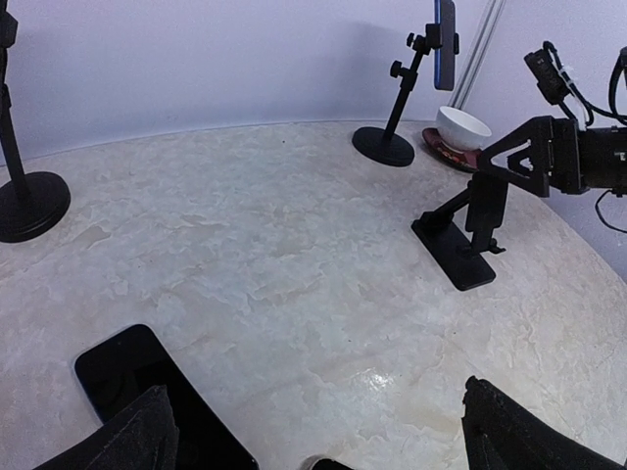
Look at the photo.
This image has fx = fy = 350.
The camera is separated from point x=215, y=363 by 24.7cm.
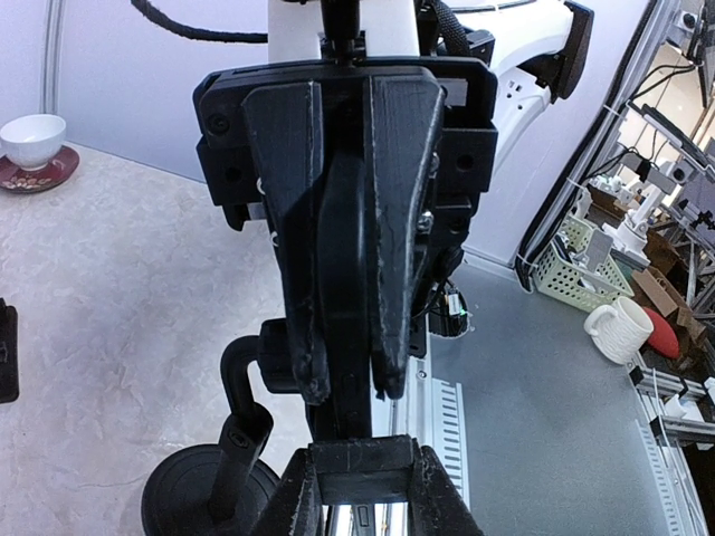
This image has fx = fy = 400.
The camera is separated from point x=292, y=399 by 36.6cm.
